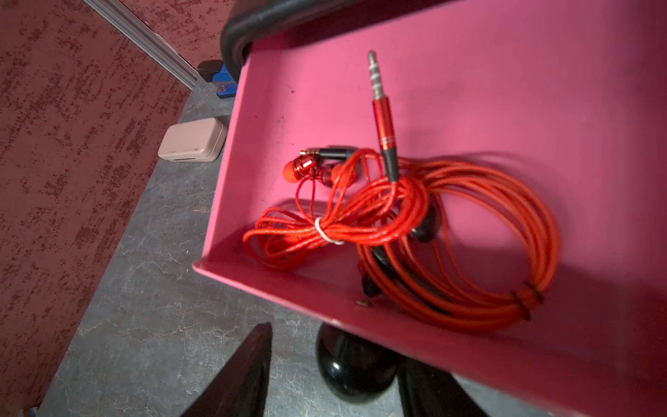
From the viewpoint of this photo, the point at <106, 211> is 20.3 inches away.
The black knob at <355, 368> appears at a camera distance of 3.0 inches.
The distance from the camera to the point at <51, 274> minus the distance to the point at <127, 402> comes out to 5.3 inches.
